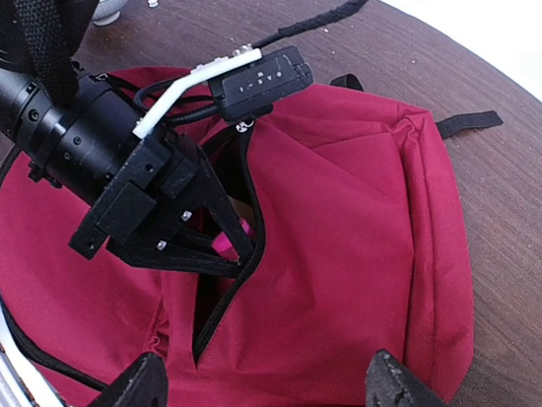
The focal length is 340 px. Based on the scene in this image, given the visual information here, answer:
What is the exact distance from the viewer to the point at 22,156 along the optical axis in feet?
0.797

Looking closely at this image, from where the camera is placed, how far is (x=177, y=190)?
14.4cm

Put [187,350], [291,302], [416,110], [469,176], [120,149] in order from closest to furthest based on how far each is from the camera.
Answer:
[120,149] → [187,350] → [291,302] → [416,110] → [469,176]

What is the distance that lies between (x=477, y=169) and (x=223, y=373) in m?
0.350

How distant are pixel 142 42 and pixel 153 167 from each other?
0.396 metres

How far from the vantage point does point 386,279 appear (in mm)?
234

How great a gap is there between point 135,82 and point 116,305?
0.744 ft

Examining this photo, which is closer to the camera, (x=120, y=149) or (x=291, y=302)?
(x=120, y=149)

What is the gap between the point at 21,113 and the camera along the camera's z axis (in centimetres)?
12.2

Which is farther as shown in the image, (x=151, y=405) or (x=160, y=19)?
(x=160, y=19)

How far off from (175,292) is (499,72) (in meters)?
0.578

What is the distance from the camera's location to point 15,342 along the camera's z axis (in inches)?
7.27

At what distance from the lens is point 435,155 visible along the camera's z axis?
0.262 meters

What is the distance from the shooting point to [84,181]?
0.466 feet

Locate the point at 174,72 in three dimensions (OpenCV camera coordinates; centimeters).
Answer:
(-10.6, -14.4, 33.9)

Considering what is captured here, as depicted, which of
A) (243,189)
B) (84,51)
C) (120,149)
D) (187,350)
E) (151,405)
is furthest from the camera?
(84,51)

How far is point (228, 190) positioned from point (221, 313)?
0.099 metres

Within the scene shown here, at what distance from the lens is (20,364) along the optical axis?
0.224 meters

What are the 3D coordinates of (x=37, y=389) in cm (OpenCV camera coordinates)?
(-20.6, 17.0, 21.7)

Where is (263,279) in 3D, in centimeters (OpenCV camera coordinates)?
(-0.5, 4.9, 21.1)

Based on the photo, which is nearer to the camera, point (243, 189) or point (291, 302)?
point (291, 302)

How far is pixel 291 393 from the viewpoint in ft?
0.637

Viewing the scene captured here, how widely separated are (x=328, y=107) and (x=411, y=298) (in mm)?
205
